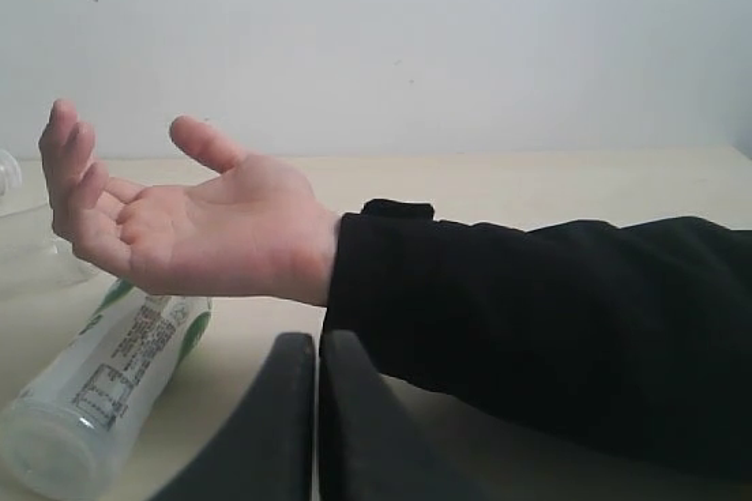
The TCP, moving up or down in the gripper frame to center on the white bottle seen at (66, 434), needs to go 13 cm down.
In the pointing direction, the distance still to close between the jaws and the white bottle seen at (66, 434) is 15 cm.
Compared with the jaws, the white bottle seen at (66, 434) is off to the left.
